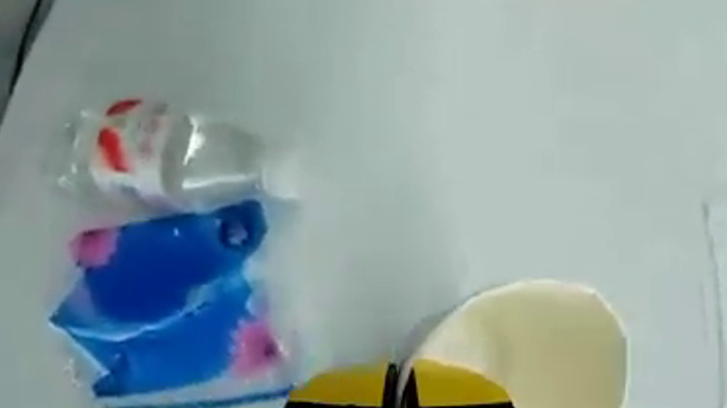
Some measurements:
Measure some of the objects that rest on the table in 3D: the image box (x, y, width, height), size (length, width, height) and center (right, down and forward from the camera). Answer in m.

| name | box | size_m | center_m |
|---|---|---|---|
| clear plastic bottle | [61, 98, 203, 113] | [0.119, 0.048, 0.056] | [-0.108, -0.018, 0.208] |
| blue plastic packet | [78, 273, 174, 125] | [0.123, 0.040, 0.040] | [-0.103, 0.078, 0.187] |

